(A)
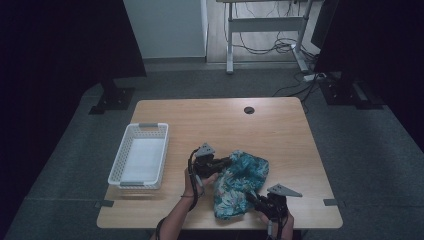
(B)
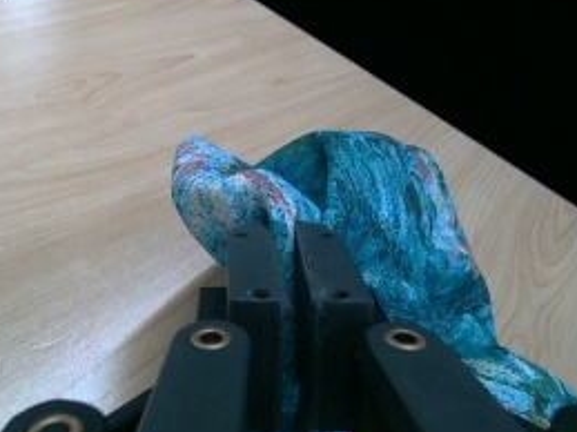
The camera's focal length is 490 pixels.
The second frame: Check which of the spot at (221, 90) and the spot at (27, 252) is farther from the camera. the spot at (221, 90)
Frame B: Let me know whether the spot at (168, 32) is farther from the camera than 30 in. no
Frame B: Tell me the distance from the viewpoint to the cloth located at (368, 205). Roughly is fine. 6 in
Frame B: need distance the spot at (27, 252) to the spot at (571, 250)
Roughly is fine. 13 in
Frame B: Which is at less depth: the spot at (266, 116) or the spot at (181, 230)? the spot at (181, 230)
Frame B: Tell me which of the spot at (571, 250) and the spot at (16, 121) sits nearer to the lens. the spot at (16, 121)
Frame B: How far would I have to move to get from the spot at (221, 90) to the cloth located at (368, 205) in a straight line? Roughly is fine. 9 in
